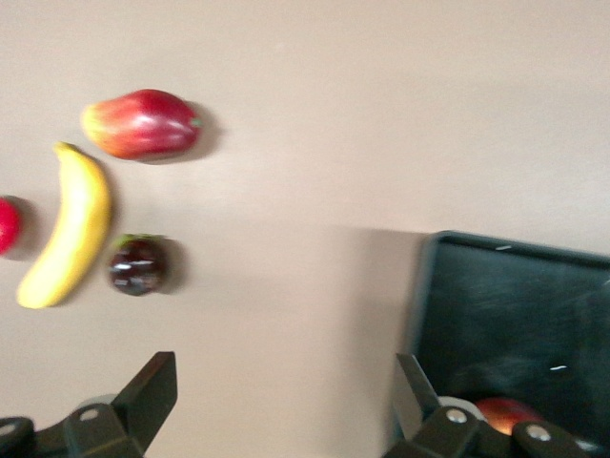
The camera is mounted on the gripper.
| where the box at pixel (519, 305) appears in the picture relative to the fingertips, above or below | above |
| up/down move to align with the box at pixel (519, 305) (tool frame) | down: 2.5 cm |
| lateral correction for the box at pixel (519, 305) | right |
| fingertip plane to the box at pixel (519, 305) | 19.0 cm |
